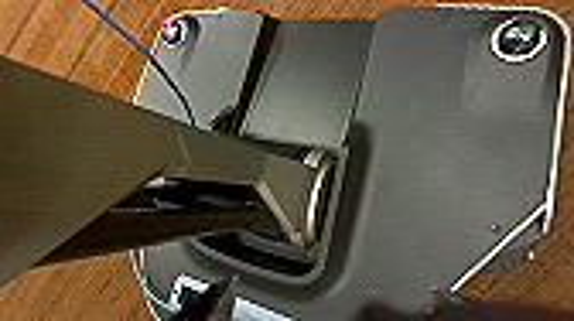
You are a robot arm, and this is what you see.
From the camera, how far is point <87, 254>?

0.155 metres

Is it the case that point <339, 70> lies farther from the camera than point <367, 237>?

Yep

What distance is there between point <387, 230> and point <456, 134>?

0.143 metres

